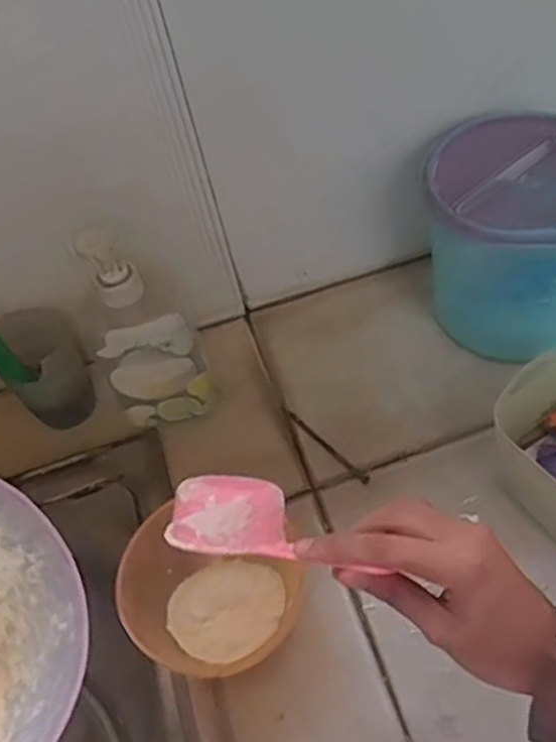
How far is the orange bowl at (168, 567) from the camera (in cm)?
51.1
